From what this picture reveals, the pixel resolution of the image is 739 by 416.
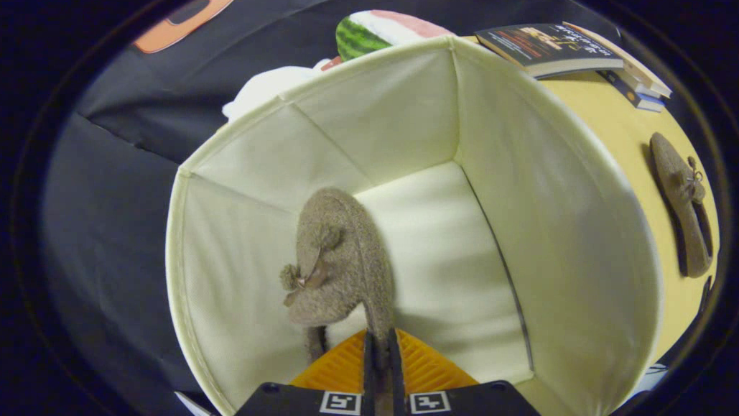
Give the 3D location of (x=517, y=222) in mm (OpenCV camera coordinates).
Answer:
(93, 8, 125)

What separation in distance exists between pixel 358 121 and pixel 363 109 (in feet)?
0.039

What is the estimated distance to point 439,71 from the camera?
0.359 ft

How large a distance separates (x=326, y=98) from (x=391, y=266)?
0.541 ft

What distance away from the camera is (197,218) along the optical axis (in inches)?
4.89

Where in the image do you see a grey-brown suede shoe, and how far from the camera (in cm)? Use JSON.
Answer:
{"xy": [338, 261], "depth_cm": 16.4}

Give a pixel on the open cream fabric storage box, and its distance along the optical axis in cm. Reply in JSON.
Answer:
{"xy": [567, 204], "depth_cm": 6.7}

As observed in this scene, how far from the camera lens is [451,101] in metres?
0.137

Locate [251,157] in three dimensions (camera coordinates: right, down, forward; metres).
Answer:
(-0.085, -0.043, 0.148)

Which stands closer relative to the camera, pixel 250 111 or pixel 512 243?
pixel 250 111

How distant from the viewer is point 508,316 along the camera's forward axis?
148mm

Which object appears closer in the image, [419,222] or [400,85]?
[400,85]

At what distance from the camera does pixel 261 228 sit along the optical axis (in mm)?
187

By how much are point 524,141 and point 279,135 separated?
0.463ft

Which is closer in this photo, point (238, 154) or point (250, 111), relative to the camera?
point (250, 111)

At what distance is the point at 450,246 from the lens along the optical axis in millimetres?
193

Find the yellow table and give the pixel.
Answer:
(617, 126)

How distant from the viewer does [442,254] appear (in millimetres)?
192

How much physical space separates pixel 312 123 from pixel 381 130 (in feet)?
0.164

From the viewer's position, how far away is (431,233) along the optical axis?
8.00 inches
